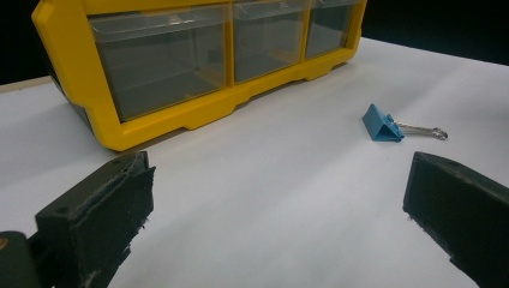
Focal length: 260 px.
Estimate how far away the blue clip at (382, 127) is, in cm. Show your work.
Real size ≈ 3.9 cm
Opposite edges: (369, 108), (390, 140)
Size in the image = sqrt((390 - 369)^2 + (140 - 108)^2) = 38 px
Distance from the camera = focal length * real size / size in the image = 260 * 3.9 / 38 = 26.7 cm
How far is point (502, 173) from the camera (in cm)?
21.9
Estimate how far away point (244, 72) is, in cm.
28.7
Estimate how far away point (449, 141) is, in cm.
25.6
